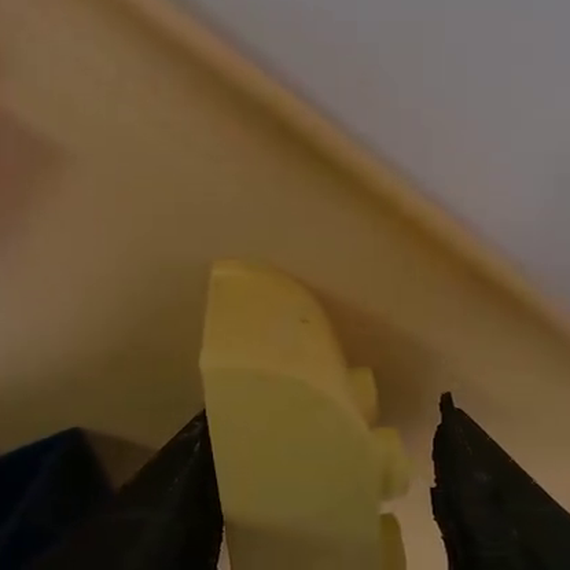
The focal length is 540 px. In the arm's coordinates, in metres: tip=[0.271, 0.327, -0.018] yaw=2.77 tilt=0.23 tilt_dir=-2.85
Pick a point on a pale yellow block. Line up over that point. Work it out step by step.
Pale yellow block: pixel (287, 438)
Going straight down, the gripper lands at: (327, 440)
Gap right in the image ≈ -0.009 m
Gap up in the image ≈ 0.017 m
Image right, in the arm's axes = (cos(yaw), sin(yaw)) = (cos(2.77), sin(2.77)) = (-0.932, 0.363)
Image up, in the arm's axes = (-sin(yaw), cos(yaw)) = (-0.363, -0.932)
Move = gap right × image right + gap up × image up = -0.009 × (-0.932, 0.363) + 0.017 × (-0.363, -0.932) = (0.002, -0.019) m
Target = tip + move = (0.271, 0.327) + (0.002, -0.019) = (0.273, 0.308) m
Distance to move = √(0.002² + (-0.019)²) = 0.019 m
Lined up before moving (within 0.02 m)? 0.019 < 0.02, so yes
